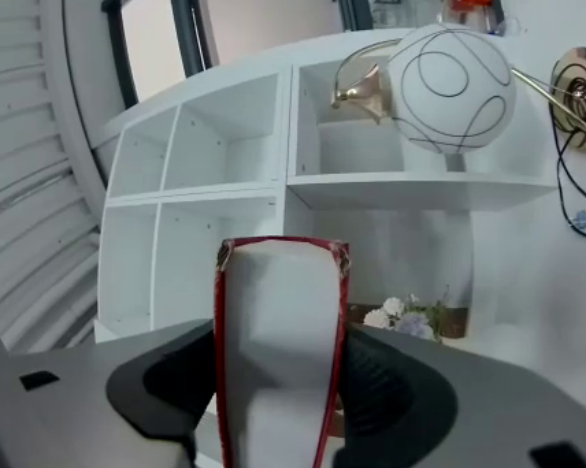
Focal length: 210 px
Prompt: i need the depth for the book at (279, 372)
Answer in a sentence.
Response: The camera depth at the book at (279, 372) is 77 mm.

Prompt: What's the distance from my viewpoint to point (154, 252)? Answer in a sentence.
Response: The camera sees point (154, 252) at a depth of 446 mm.

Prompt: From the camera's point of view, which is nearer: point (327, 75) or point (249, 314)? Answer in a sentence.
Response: When point (327, 75) and point (249, 314) are compared by distance to the camera, the closer is point (249, 314).

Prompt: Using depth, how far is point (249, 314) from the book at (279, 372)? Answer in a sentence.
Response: The 3D distance between point (249, 314) and the book at (279, 372) comes to 28 mm.

